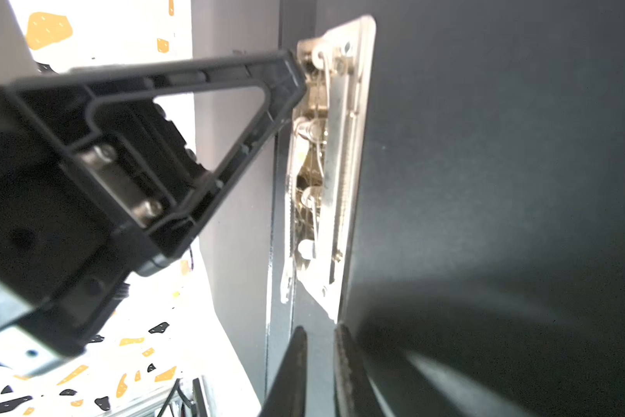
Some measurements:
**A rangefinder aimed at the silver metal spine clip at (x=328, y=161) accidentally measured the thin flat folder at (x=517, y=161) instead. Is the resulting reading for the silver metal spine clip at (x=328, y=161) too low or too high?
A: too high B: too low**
B: too low

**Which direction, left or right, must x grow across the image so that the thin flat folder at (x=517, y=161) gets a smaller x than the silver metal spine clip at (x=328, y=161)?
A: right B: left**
B: left

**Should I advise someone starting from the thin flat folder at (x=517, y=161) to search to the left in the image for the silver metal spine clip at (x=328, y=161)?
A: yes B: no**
A: yes

